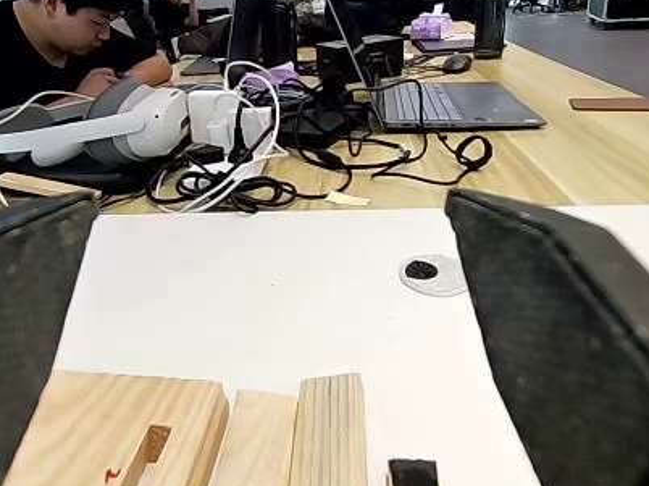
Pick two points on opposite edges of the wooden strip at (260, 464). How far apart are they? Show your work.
Physical size ≈ 3.4 cm
Edge pixels: (220, 460), (289, 468)
Apparent size = √((289 - 220)² + (468 - 460)²) = 69 px
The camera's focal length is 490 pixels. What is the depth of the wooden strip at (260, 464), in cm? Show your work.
Distance = focal length × physical size / apparent size = 490 × 3.4 / 69 = 24.1 cm
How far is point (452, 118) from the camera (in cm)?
79.6
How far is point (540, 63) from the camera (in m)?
1.237
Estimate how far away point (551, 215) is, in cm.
7.5
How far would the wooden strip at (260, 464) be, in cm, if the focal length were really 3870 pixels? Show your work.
Distance = focal length × physical size / apparent size = 3870 × 3.4 / 69 = 190.7 cm
